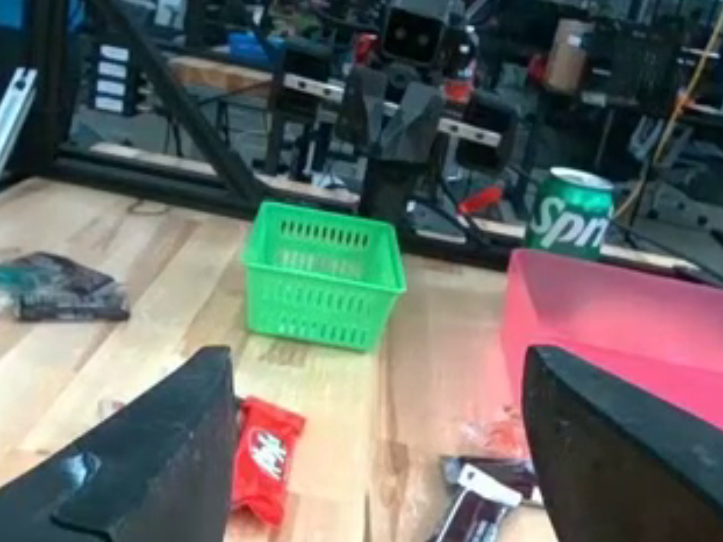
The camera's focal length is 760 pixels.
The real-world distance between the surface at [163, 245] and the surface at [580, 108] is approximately 371 centimetres.
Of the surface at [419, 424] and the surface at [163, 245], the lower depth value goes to the surface at [419, 424].
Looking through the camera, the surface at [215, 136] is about 74 centimetres away.
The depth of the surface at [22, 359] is 44 centimetres.
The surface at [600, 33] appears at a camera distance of 370 centimetres.
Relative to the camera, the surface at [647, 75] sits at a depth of 374 centimetres.
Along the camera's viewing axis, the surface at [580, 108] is 402 centimetres out.
